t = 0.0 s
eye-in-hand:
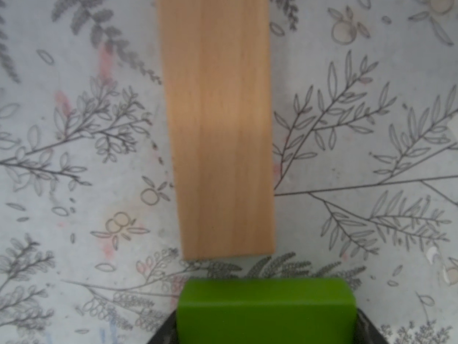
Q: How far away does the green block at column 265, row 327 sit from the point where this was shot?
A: 0.080 metres
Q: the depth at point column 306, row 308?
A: 0.078 metres
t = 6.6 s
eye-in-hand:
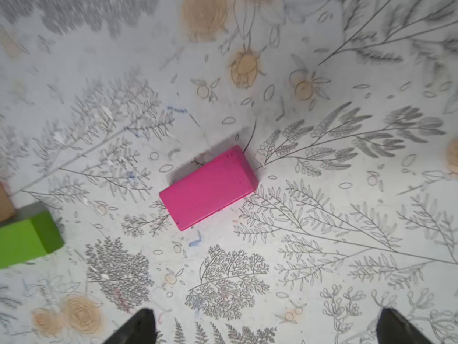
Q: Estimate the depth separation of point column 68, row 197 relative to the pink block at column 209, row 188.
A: 0.052 metres
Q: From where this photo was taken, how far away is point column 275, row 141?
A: 0.158 metres
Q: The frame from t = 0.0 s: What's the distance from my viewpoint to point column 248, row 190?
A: 0.074 metres
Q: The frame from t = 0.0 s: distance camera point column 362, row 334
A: 0.072 metres
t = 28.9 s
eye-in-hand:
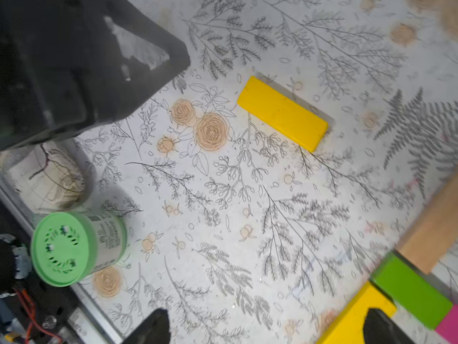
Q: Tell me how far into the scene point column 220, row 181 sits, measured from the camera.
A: 0.272 metres
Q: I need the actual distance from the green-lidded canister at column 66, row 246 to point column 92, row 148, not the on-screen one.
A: 0.112 metres
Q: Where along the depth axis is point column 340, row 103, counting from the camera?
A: 0.235 metres
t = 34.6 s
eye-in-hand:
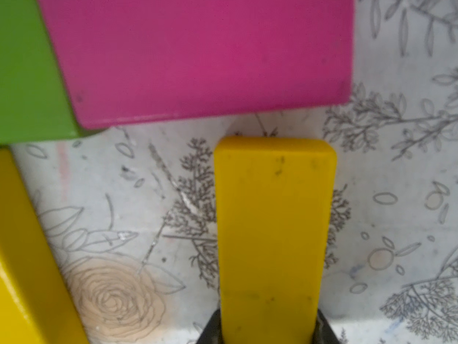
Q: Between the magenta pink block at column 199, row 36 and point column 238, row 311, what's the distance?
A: 0.069 metres
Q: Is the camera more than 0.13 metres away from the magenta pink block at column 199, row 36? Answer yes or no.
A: no
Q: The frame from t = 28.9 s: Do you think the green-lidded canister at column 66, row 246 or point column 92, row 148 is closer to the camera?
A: the green-lidded canister at column 66, row 246
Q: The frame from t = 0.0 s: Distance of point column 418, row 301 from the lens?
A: 0.092 metres
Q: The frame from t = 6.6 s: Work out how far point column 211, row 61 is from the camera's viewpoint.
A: 0.160 metres
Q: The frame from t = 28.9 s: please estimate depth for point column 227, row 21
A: 0.280 metres
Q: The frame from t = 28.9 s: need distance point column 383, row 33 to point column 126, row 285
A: 0.372 metres
